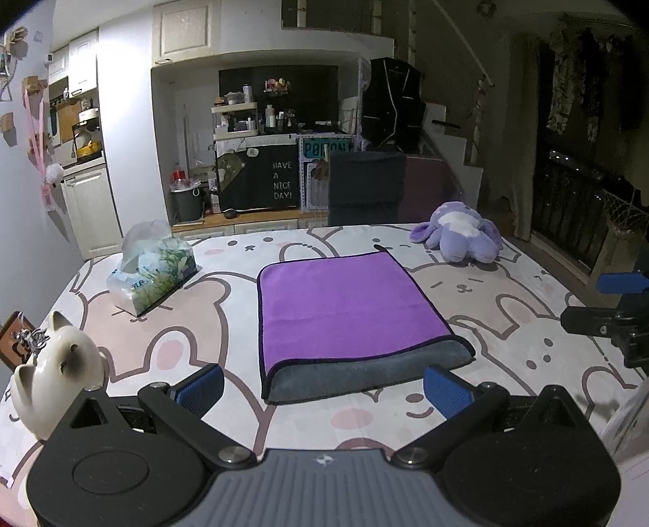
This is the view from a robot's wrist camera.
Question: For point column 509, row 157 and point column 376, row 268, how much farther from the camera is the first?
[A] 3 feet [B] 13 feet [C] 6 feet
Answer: [C] 6 feet

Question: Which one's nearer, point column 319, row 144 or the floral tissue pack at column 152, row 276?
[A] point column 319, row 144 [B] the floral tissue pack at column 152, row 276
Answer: [B] the floral tissue pack at column 152, row 276

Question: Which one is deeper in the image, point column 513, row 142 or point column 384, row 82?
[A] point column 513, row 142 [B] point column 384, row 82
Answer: [A] point column 513, row 142

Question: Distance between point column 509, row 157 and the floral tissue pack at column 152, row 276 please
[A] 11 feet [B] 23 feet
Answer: [A] 11 feet

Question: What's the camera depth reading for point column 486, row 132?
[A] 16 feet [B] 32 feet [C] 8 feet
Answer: [C] 8 feet

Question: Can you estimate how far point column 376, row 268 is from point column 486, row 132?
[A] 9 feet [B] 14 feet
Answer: [A] 9 feet

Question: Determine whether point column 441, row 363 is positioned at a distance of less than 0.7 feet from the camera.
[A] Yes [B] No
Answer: [B] No

